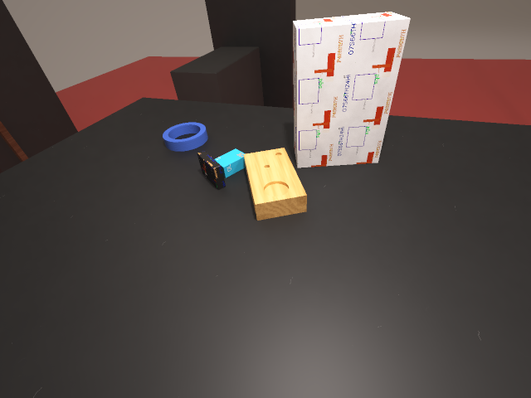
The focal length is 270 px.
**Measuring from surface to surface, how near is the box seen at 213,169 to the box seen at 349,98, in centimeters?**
14.3cm

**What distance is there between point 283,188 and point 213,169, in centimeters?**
12.6cm

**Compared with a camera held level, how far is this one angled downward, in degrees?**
40°

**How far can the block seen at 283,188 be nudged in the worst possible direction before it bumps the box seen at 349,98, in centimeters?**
1.8cm

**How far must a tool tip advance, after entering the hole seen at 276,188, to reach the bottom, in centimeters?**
0.6cm

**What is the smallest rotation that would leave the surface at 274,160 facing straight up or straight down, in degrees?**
2°

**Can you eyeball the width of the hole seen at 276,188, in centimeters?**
4.0cm

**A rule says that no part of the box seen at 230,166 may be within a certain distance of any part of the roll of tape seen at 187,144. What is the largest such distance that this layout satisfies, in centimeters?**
11.3cm

